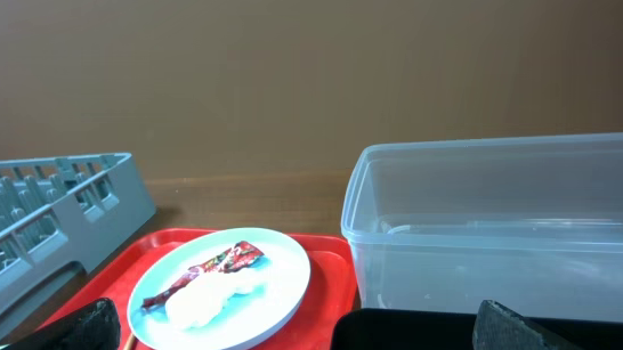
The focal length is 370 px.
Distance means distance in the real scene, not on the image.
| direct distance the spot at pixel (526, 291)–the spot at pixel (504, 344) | 210 mm. |
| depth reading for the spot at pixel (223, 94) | 621 mm. |
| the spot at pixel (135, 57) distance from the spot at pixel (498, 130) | 600 mm. |
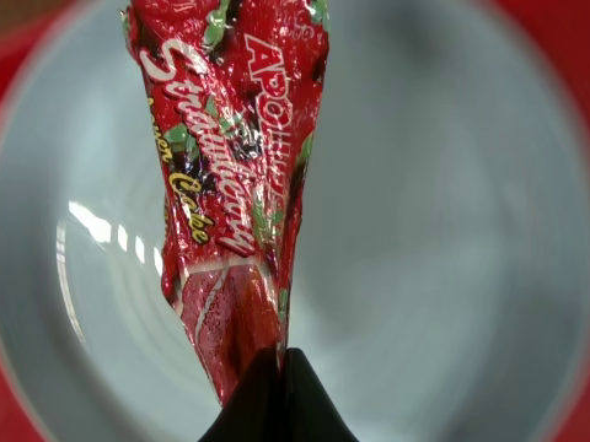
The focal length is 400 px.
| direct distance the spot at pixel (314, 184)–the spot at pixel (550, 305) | 83 mm. |
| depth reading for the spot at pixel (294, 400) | 67 mm. |
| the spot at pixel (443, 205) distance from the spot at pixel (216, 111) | 75 mm. |
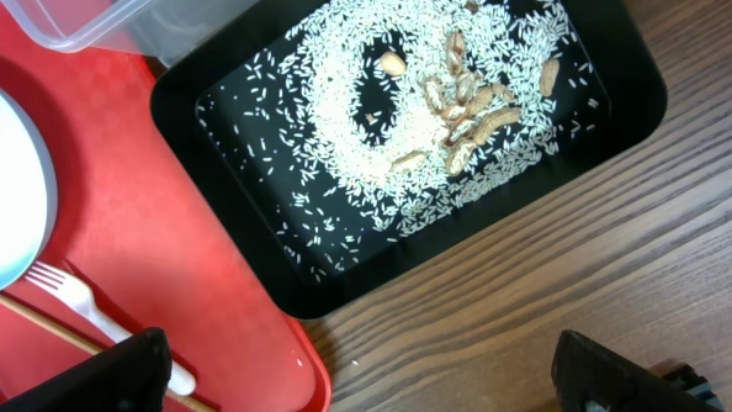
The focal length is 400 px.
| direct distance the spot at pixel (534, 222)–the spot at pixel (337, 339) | 173 mm. |
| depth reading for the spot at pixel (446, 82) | 267 mm. |
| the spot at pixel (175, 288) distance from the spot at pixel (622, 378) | 317 mm. |
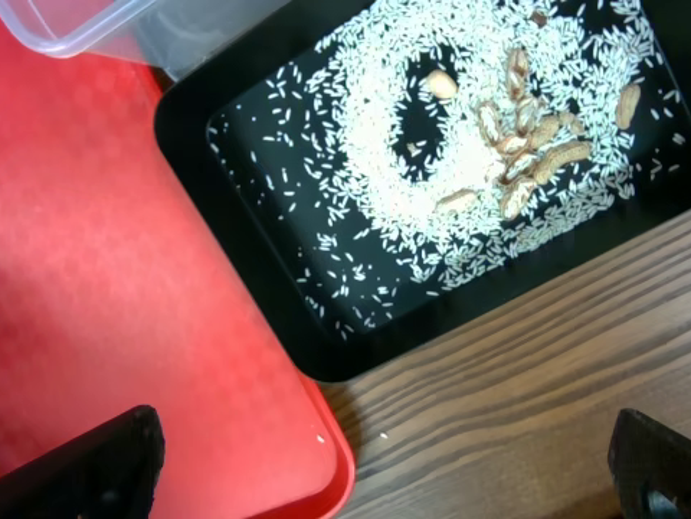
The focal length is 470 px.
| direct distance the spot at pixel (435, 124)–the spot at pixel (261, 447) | 248 mm. |
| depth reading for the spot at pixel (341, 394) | 316 mm. |
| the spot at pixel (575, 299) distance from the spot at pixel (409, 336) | 104 mm. |
